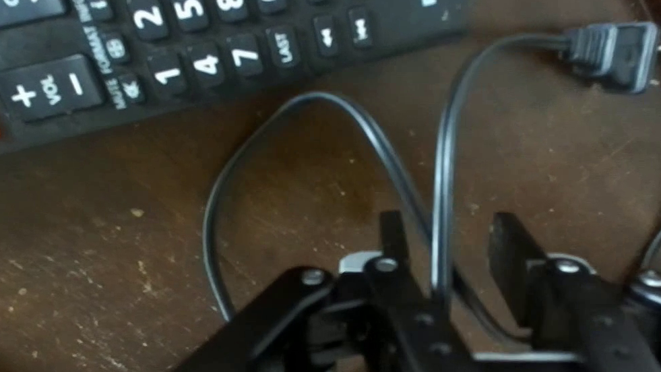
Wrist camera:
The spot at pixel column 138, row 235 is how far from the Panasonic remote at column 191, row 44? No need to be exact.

3 inches

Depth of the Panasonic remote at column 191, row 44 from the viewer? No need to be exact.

5 inches

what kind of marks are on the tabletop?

light scratches and small scuffs

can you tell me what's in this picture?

a black cord with a plug lies looped on a worn brown surface below part of a black remote control, with dark gripper parts at the bottom.

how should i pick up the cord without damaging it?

grip it gently by the molded plug end and lift slowly so the wire doesn't get yanked or kinked.

